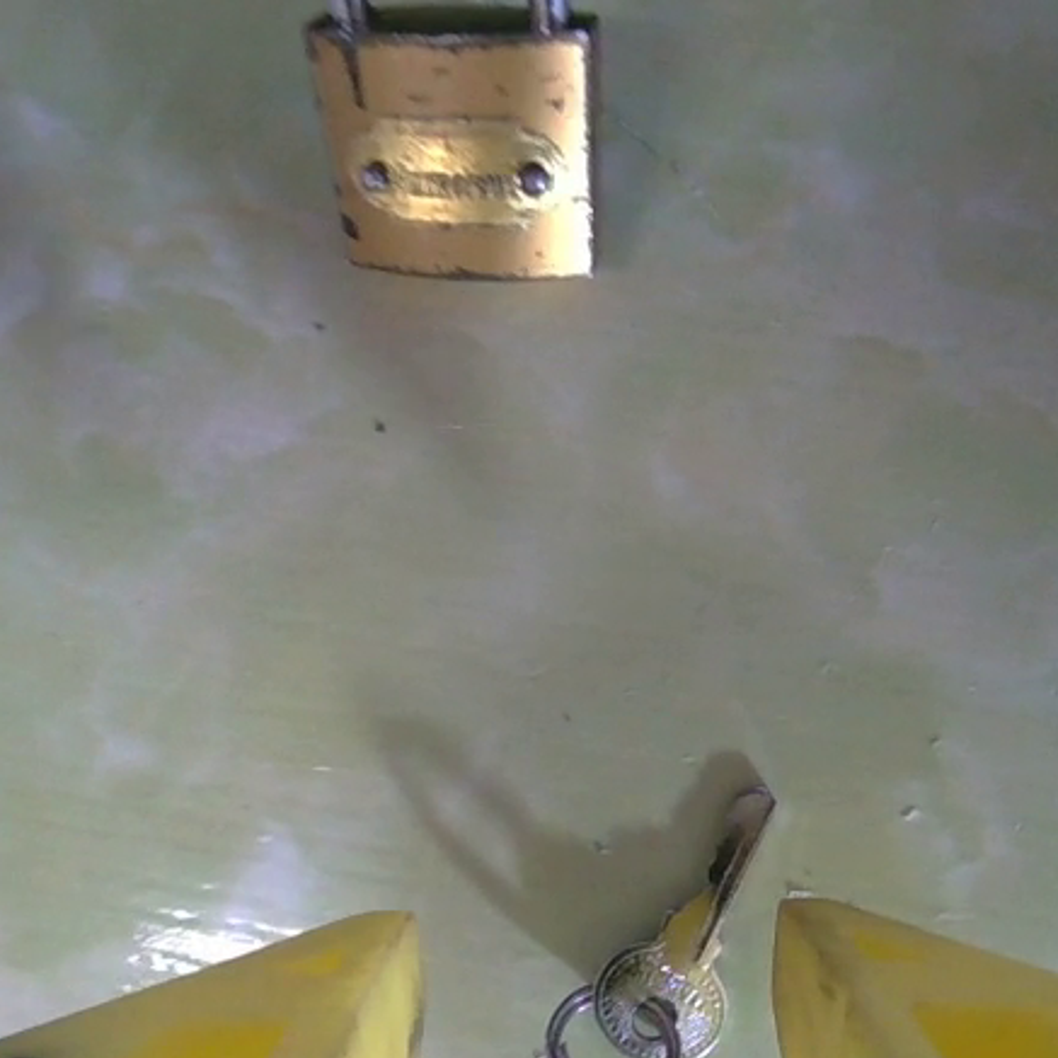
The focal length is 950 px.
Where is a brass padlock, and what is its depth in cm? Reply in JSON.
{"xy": [453, 151], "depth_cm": 9.8}
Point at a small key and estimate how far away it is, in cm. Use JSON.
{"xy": [710, 916], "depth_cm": 11.1}
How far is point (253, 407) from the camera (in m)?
0.120
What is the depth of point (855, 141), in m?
0.113
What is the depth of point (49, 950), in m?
0.120
